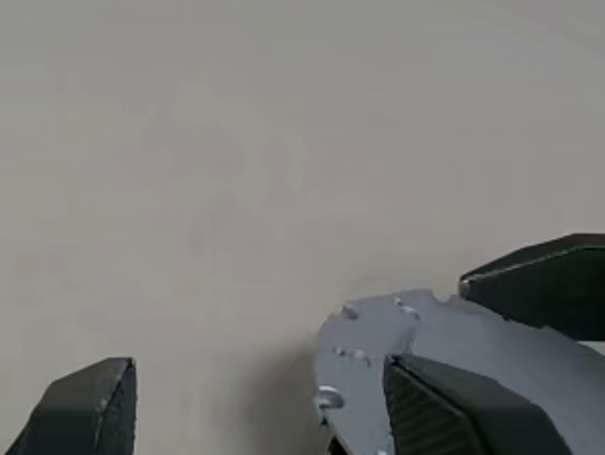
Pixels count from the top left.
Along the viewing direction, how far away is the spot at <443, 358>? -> approximately 17.9 centimetres
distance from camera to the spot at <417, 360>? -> approximately 10.8 centimetres
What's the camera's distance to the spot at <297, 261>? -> approximately 24.5 centimetres
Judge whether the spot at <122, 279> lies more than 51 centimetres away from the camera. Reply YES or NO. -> NO
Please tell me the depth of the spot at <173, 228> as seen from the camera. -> approximately 24.1 centimetres
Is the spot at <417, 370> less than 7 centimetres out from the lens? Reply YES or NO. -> NO
